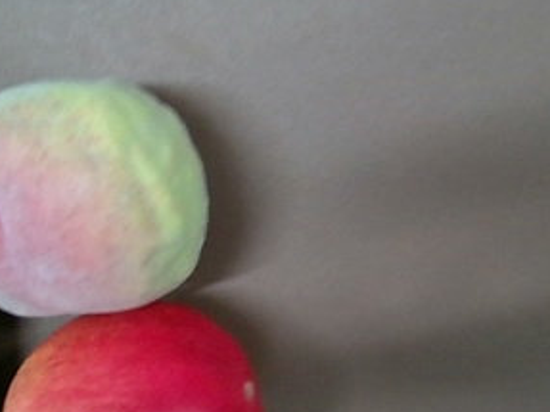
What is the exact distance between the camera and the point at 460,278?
246 mm

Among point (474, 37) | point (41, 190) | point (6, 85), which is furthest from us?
point (6, 85)

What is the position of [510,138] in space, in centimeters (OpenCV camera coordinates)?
(7.6, -2.1, 23.6)

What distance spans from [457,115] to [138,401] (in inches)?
5.16

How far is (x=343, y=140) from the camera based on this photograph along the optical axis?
0.24m

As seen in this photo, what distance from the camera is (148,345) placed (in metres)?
0.21

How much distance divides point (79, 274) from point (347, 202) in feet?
0.30

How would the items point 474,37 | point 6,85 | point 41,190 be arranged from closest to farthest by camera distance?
point 41,190 → point 474,37 → point 6,85

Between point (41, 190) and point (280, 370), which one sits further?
point (280, 370)

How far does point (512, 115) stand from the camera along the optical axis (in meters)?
0.23

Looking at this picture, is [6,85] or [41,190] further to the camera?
[6,85]

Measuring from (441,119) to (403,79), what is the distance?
18 millimetres

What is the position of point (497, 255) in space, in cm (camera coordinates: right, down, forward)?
(7.3, 1.7, 24.3)

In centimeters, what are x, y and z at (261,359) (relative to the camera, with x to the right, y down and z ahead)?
(-0.5, 5.5, 26.3)

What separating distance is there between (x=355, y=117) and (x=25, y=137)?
103 millimetres

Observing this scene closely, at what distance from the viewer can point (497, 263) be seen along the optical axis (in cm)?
24.3

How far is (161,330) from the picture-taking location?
8.70 inches

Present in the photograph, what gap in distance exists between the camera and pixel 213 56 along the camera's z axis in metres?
0.25

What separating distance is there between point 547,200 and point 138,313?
0.441 ft

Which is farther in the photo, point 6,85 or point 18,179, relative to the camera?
point 6,85

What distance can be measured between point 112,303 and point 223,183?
6.3 centimetres

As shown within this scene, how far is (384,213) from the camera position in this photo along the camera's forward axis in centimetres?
24.7

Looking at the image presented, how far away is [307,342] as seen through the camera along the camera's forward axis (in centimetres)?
25.9
